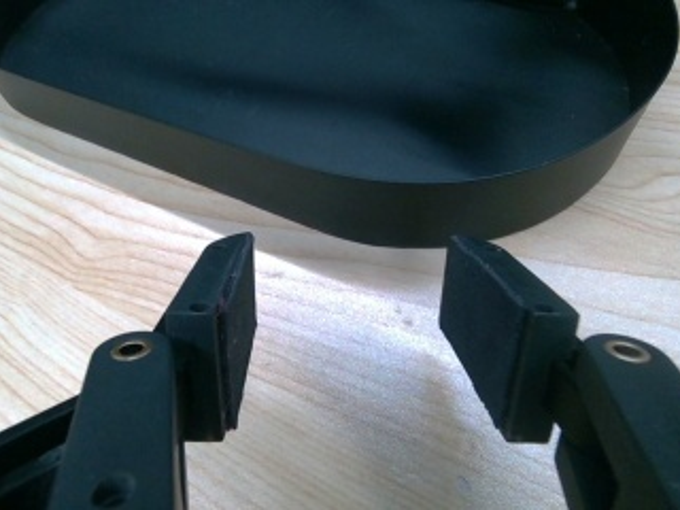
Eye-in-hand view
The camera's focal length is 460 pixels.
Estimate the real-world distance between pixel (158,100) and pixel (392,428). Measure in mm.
158 mm

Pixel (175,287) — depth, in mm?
141 mm

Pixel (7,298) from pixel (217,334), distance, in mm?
116 mm

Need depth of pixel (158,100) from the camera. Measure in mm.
189 mm

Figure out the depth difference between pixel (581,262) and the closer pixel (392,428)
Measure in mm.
20 mm

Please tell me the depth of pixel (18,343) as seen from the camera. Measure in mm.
135 mm

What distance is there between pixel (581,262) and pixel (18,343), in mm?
169 mm

